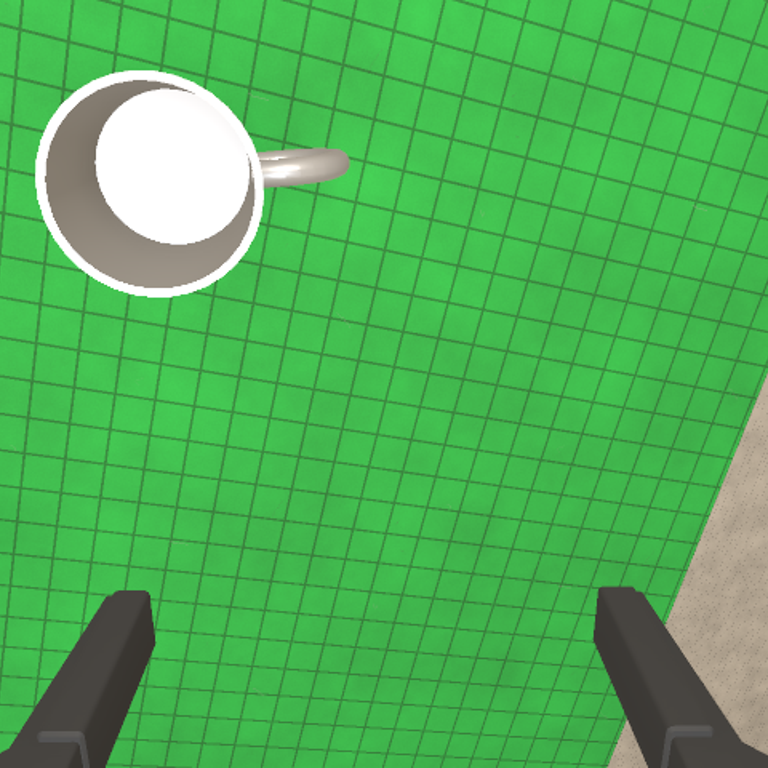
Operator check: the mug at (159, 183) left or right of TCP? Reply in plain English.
Horizontally, the mug at (159, 183) is offset from the gripper to the left.

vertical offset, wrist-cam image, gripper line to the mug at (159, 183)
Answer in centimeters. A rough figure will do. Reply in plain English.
Seen from the wrist camera, the mug at (159, 183) sits off the gripper axis vertically, at 6 cm up.

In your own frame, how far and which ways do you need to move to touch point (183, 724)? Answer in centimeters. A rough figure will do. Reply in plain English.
Relative to the jaws and in their own frame, point (183, 724) is 11 cm to the left, 26 cm down and 24 cm forward.

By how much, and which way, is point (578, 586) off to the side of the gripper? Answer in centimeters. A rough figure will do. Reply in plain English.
Measured sideways from the fingers, the position of point (578, 586) is 13 cm to the right.

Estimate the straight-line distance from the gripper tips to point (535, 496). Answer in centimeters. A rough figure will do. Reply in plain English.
The separation between the fingertips and point (535, 496) measures 32 cm.

